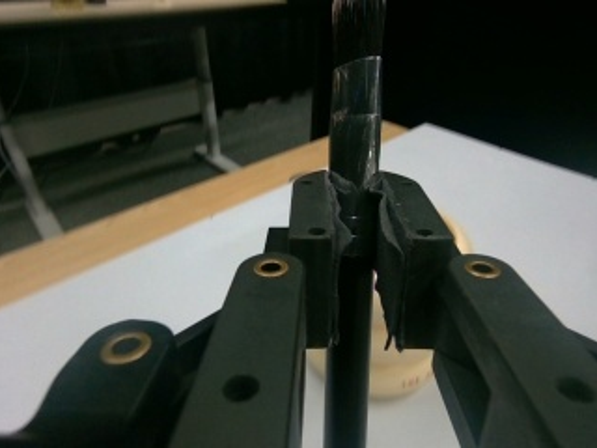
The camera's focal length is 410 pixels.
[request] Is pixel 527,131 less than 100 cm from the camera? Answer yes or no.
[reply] Yes
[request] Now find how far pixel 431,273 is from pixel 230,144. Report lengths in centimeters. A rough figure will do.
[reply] Approximately 213 cm
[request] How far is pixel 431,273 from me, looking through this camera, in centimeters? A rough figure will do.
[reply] Approximately 8 cm
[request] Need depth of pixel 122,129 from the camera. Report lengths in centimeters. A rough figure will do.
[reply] Approximately 168 cm
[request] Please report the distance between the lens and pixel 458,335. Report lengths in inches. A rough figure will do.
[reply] Approximately 3 in
